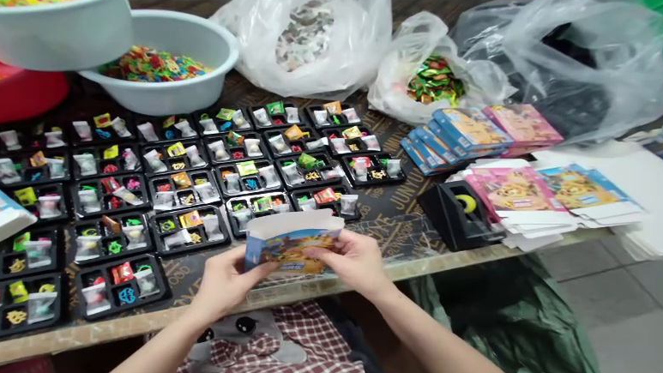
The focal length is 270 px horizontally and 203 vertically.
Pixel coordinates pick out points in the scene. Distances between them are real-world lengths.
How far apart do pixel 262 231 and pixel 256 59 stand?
506 millimetres

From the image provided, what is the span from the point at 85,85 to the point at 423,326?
33.58 inches

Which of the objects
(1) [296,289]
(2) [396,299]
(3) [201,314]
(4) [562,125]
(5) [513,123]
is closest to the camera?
(3) [201,314]

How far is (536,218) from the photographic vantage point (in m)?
0.53

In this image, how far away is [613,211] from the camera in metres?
0.62

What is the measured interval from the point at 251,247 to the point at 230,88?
0.60 metres

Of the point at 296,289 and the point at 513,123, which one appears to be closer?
the point at 296,289

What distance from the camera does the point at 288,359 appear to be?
318 mm

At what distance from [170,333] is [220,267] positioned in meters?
0.10

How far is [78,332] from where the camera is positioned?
0.25 metres

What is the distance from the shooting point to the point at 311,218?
28.2 cm

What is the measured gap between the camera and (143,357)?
201mm

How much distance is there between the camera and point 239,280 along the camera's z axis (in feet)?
0.87

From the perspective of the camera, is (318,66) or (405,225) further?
(318,66)

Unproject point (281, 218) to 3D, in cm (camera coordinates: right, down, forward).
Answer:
(-5.1, 4.3, 26.2)

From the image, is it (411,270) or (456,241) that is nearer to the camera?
(411,270)

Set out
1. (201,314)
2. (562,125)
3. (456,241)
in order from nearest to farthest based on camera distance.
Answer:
1. (201,314)
2. (456,241)
3. (562,125)

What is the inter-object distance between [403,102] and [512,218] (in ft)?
1.21

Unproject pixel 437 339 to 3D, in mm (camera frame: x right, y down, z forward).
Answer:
(115, 224, 298)

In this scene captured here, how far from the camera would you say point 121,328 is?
26.6cm

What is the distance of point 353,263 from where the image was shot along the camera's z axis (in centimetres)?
30.4

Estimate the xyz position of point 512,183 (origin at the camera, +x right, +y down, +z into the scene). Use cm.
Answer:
(31.2, 0.2, 57.6)

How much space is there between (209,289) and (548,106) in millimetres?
830
